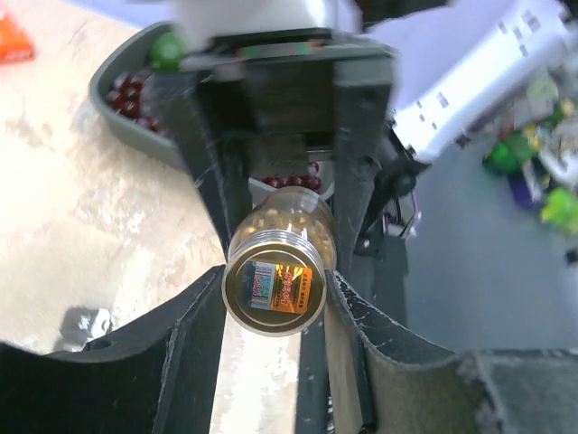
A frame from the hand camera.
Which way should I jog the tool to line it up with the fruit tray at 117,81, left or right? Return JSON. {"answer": "left"}
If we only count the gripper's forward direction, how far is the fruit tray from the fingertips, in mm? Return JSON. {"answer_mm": 370}
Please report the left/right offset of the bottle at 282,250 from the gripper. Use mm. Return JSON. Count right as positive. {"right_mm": 4}
